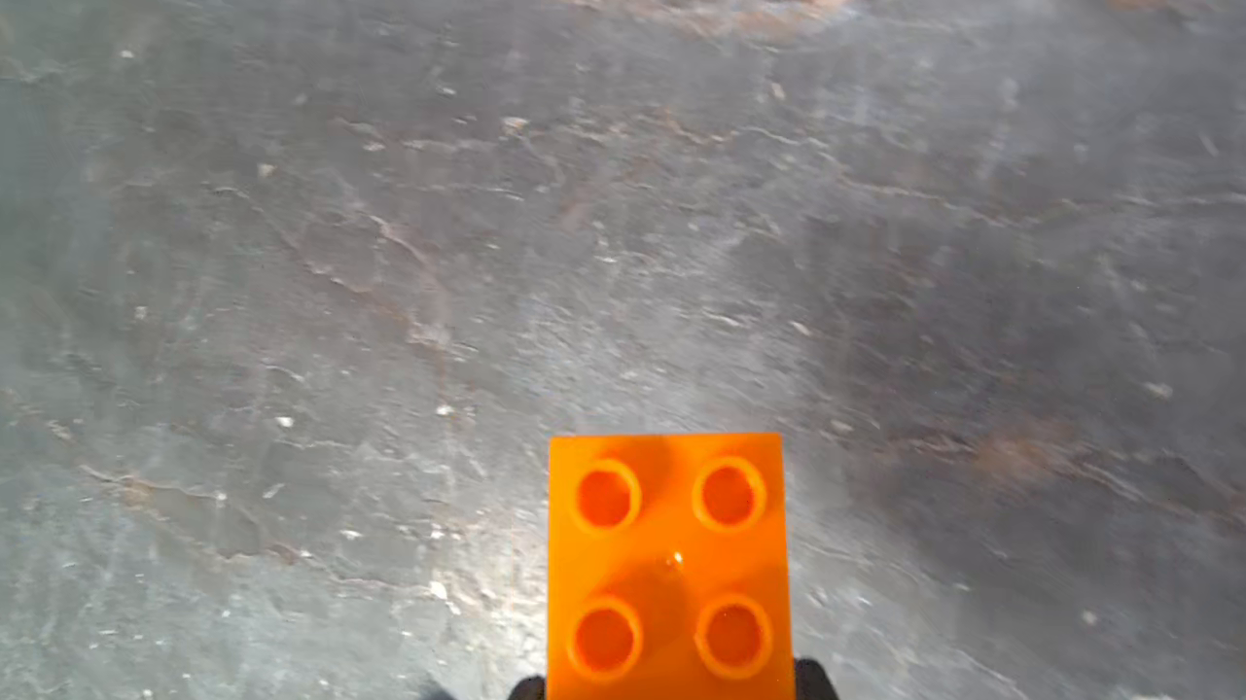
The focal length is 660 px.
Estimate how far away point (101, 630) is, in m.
0.226
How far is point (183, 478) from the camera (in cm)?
21.8
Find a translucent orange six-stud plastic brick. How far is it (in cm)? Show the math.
Position in the image: (665, 574)
Endpoints: (549, 647), (790, 639)
Apparent size = sqrt((790 - 549)^2 + (647 - 639)^2) = 241 px
Actual size: about 3.1 cm
Depth = focal length * actual size / apparent size = 660 * 3.1 / 241 = 8.5 cm
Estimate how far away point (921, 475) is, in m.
0.153
